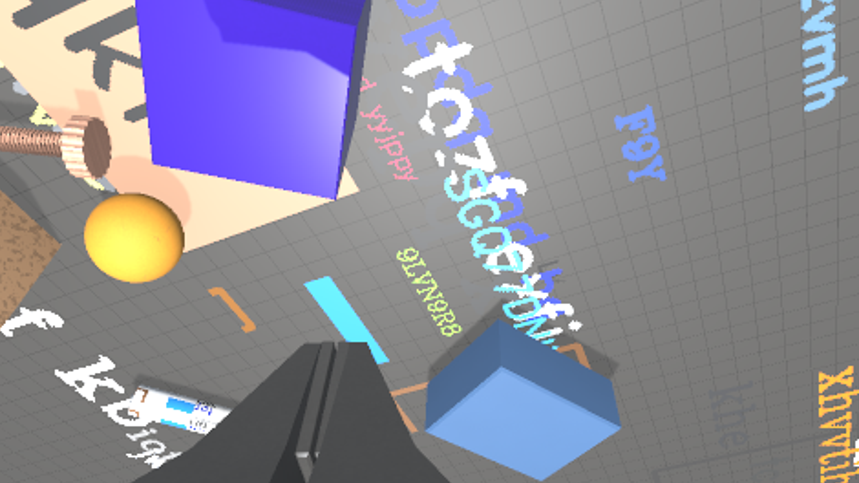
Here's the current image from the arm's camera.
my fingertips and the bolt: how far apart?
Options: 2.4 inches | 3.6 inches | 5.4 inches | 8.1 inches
5.4 inches
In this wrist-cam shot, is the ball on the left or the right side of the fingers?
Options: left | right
left
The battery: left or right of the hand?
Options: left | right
left
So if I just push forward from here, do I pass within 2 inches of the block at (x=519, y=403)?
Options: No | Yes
No
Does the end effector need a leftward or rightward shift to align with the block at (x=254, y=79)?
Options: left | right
left
